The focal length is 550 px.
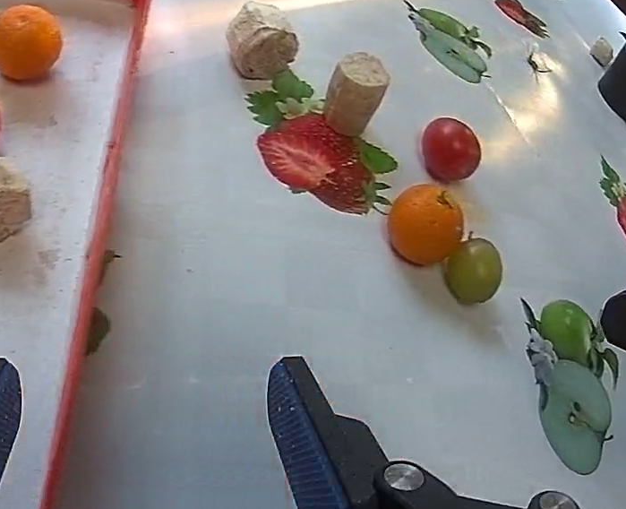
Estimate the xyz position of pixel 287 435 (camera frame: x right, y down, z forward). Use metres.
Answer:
(-0.004, 0.037, 0.109)

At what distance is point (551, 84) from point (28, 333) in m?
0.434

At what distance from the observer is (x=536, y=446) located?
222 mm

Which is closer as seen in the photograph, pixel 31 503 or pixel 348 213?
pixel 31 503

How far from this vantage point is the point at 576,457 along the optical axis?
9.02 inches

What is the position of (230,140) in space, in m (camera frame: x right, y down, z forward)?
(-0.036, -0.052, 0.244)

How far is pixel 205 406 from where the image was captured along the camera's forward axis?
17.5cm

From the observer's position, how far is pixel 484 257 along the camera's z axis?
235mm

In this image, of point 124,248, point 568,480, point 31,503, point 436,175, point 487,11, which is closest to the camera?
point 31,503

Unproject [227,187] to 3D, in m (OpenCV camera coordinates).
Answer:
(-0.036, -0.028, 0.228)

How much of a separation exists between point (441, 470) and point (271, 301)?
94 mm

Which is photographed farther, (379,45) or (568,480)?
(379,45)

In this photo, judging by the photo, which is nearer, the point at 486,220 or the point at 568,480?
the point at 568,480

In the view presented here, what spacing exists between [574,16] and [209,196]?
0.572 m

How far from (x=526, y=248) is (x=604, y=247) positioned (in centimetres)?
8.5

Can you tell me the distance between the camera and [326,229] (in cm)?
23.7

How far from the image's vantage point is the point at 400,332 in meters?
0.224

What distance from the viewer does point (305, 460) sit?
98 mm

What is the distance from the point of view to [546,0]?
0.573m

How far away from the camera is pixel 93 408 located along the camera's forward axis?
15.9cm

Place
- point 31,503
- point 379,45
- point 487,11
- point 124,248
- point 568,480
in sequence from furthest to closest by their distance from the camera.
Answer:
point 487,11
point 379,45
point 568,480
point 124,248
point 31,503

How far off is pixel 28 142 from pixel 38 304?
75 mm

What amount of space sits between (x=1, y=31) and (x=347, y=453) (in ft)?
0.697
